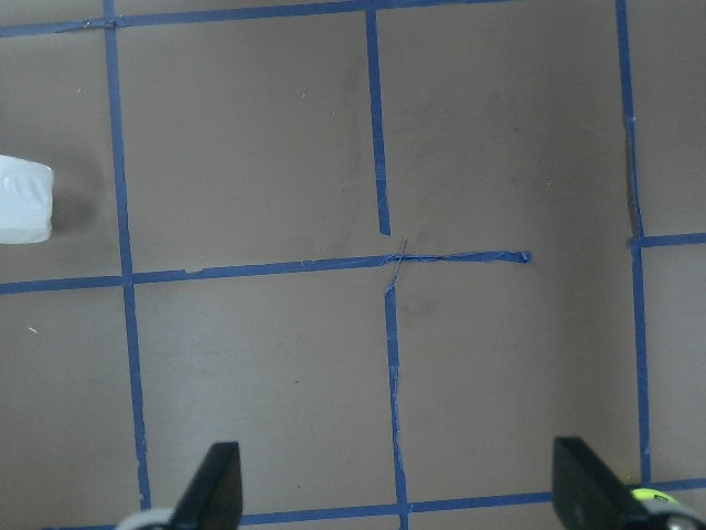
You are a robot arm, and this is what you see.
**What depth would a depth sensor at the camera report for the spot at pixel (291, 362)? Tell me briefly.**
0.493 m, roughly.

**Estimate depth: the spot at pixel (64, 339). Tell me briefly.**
The spot at pixel (64, 339) sits about 0.488 m away.

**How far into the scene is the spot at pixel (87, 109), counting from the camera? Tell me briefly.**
0.478 m or so.

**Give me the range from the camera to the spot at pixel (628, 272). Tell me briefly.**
About 0.493 m from the camera.

